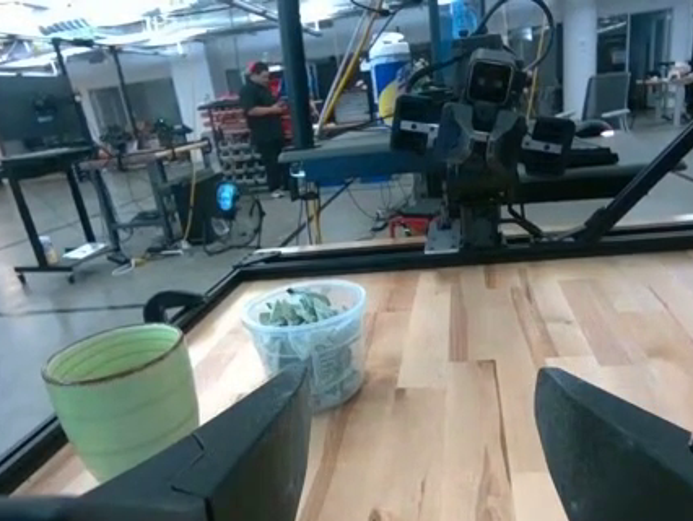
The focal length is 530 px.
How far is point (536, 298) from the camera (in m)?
0.46
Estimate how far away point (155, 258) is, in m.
3.27
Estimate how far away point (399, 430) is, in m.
0.33
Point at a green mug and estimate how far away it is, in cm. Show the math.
Pixel: (150, 396)
Edge pixels: (62, 426), (190, 362)
Span in the image = sqrt((190 - 62)^2 + (426 - 362)^2) = 143 px
Actual span ≈ 7.8 cm
Distance from the camera = focal length * actual span / span in the image = 530 * 7.8 / 143 = 28.9 cm
